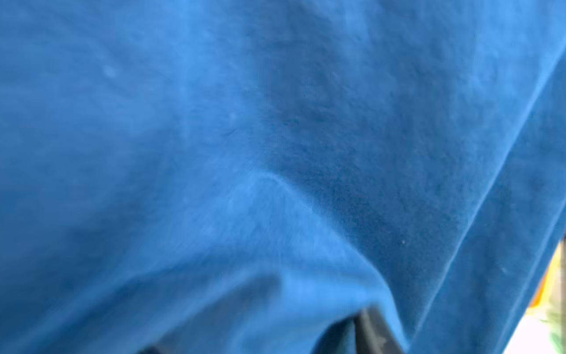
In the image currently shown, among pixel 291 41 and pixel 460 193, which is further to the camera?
pixel 460 193

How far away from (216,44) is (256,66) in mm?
10

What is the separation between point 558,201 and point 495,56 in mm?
76

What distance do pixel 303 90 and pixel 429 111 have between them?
0.04 m

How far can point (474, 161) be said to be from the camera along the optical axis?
8.6 centimetres

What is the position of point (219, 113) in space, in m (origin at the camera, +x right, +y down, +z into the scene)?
(-0.014, -0.013, 0.066)

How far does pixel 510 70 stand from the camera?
0.08m

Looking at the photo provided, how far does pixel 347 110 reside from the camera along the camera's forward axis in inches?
2.99

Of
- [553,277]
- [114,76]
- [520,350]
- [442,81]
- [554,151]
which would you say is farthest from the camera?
[553,277]

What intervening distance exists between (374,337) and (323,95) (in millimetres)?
59

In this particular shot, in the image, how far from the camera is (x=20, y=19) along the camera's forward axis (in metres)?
0.05

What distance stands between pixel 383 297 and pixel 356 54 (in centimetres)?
6.9

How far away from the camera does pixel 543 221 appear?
113 millimetres

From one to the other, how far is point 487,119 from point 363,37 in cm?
4.6

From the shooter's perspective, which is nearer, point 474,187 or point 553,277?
point 474,187

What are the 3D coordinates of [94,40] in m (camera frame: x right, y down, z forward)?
(-0.031, -0.021, 0.049)

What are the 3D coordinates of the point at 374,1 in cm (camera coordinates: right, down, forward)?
(2.1, -3.7, 6.2)

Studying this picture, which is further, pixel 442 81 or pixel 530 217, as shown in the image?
pixel 530 217

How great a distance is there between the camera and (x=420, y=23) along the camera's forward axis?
0.07 metres

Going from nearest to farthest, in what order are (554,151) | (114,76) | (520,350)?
(114,76) < (554,151) < (520,350)

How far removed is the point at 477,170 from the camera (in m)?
0.09

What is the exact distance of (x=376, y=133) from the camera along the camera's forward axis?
80mm

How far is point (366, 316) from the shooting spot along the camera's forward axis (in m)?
0.09
